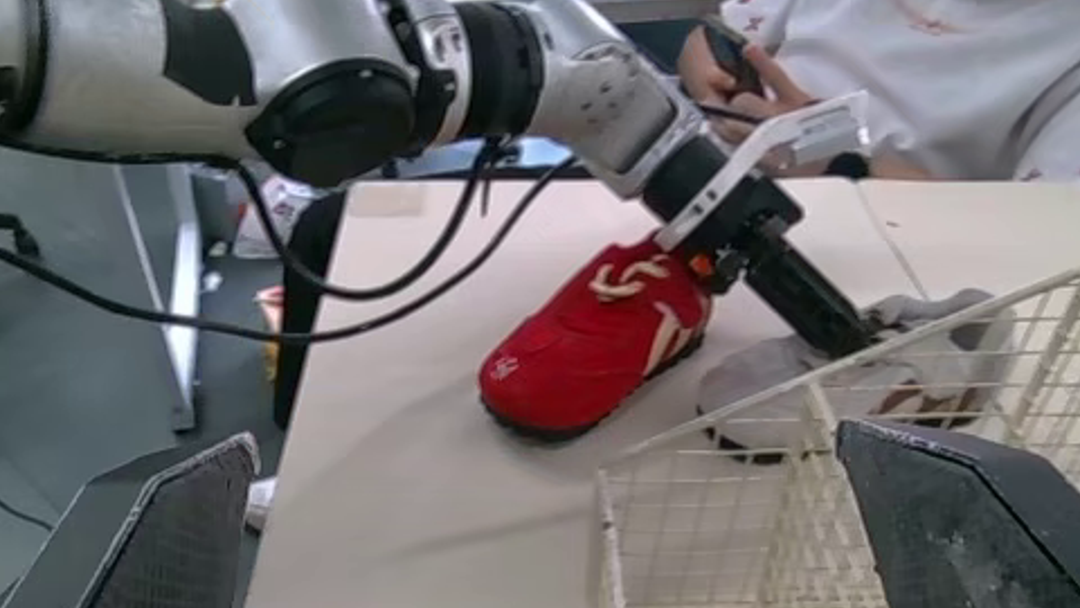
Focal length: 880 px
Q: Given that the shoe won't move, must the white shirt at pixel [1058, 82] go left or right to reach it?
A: Left
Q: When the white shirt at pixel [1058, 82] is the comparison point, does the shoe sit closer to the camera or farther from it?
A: Closer
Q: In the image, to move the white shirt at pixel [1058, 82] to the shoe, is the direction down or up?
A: Down
